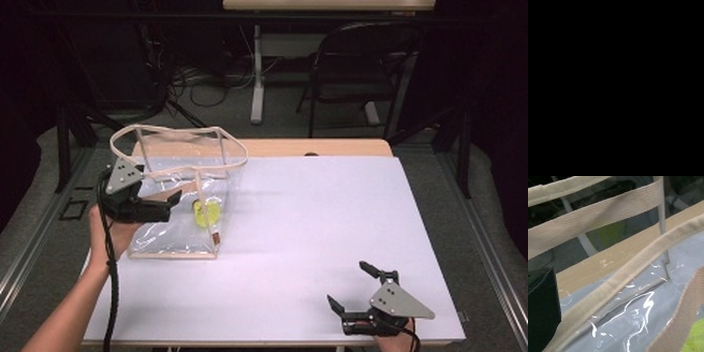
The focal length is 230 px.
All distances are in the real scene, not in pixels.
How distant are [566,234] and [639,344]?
0.159 m

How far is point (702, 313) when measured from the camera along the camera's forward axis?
29.7 centimetres

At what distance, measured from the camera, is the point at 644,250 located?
146mm

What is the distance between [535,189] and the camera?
19.1 cm

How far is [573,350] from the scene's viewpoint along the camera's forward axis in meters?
0.315

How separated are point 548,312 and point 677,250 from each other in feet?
1.131

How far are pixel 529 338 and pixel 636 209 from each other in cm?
19.5

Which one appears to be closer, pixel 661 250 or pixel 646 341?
pixel 661 250

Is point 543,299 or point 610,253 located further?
point 610,253

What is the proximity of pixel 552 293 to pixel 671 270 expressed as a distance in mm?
303

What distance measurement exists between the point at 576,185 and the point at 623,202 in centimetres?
6.2

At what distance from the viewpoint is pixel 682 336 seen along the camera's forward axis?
13.4 centimetres

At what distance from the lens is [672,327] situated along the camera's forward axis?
12.7 cm

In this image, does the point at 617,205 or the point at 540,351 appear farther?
the point at 617,205

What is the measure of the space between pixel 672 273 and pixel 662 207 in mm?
136

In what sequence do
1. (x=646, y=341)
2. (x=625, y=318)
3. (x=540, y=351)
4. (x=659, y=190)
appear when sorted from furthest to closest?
(x=625, y=318) → (x=646, y=341) → (x=659, y=190) → (x=540, y=351)

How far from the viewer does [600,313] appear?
0.346 meters

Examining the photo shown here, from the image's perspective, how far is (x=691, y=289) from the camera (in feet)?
0.492

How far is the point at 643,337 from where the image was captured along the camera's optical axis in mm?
298

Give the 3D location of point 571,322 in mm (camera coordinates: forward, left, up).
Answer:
(116, 21, -28)

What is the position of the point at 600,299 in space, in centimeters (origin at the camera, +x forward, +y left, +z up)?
(13.0, 0.8, -1.9)

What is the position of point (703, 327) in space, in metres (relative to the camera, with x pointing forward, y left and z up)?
(0.273, -0.108, -0.079)

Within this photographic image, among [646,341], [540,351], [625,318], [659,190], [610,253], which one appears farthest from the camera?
[610,253]
